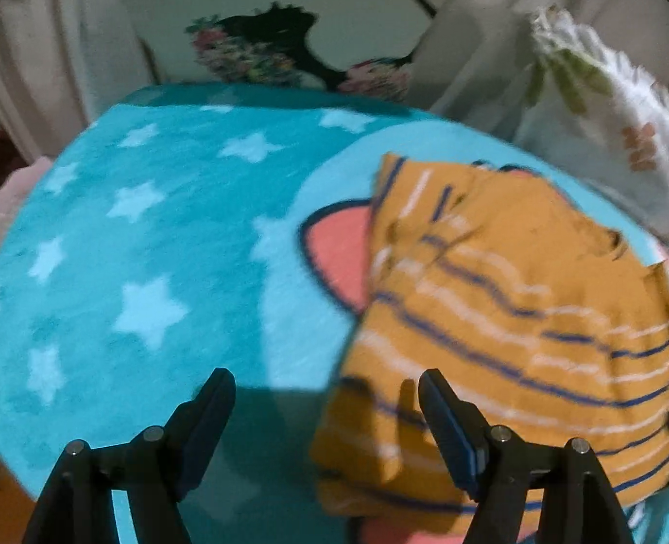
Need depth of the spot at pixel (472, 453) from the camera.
6.4 cm
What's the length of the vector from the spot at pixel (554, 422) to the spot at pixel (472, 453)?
11.7 cm
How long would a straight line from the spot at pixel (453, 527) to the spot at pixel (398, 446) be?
5.5 cm
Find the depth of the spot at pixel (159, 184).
22.3 cm
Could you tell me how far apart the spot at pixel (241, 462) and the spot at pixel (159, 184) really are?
23.0 cm
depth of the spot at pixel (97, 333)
15.6 cm
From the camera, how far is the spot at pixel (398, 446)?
11.0 cm
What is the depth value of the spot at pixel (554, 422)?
12.4 cm
